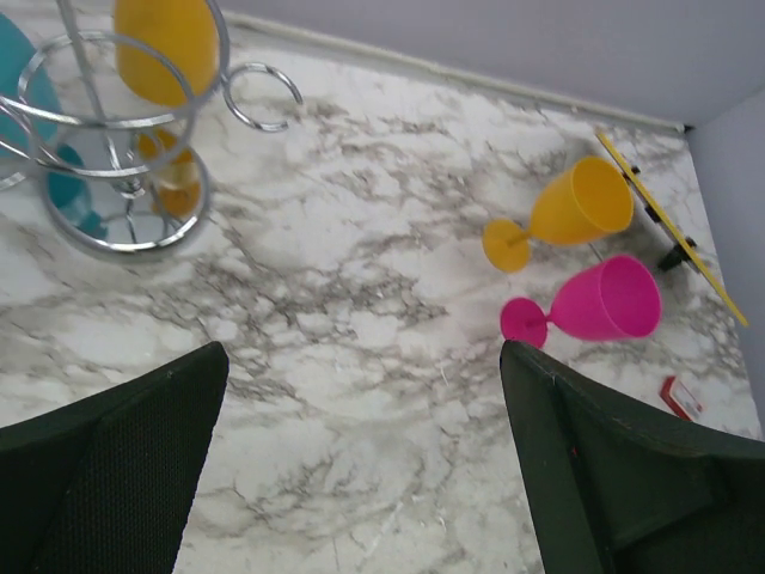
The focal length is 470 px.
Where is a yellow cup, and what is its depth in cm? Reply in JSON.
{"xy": [562, 218], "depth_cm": 48.6}
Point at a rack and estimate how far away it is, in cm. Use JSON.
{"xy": [136, 218], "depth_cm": 43.8}
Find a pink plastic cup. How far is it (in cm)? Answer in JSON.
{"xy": [617, 286], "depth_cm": 50.4}
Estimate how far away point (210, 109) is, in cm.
51.3
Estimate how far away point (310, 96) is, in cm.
56.6
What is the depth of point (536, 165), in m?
0.69
